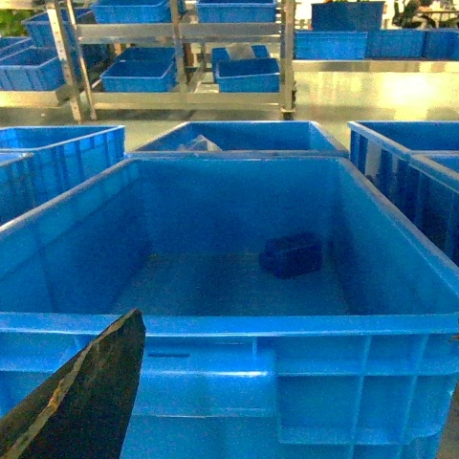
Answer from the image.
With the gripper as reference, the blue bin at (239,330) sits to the left.
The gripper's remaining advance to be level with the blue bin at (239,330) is 50 mm.
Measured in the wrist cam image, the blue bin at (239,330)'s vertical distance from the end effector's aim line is 51 mm down.
